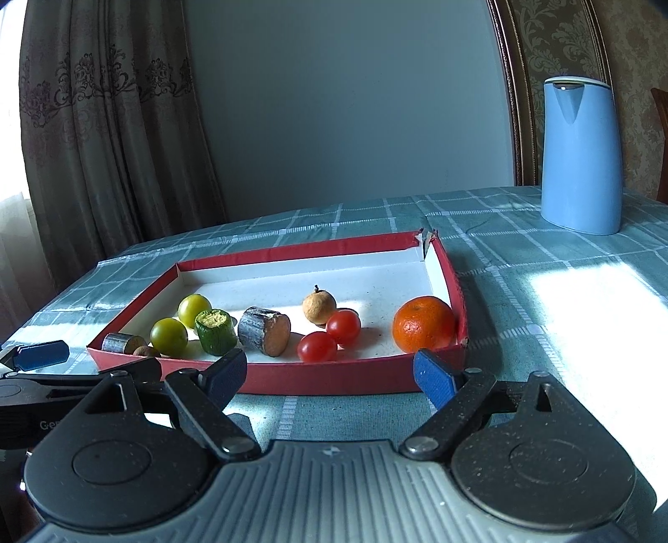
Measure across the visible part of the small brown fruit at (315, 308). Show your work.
True size ≈ 2.8 cm
Edges: (308, 319), (328, 292)
Size in pixels = √((328 − 308)² + (319 − 292)²) = 34 px
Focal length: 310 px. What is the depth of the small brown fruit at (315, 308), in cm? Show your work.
Distance from the camera = focal length × true size / size in pixels = 310 × 2.8 / 34 = 25.5 cm
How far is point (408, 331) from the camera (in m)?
0.196
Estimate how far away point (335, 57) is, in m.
0.918
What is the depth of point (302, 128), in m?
1.089
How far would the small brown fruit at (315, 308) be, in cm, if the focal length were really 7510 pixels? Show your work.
Distance from the camera = focal length × true size / size in pixels = 7510 × 2.8 / 34 = 618.5 cm
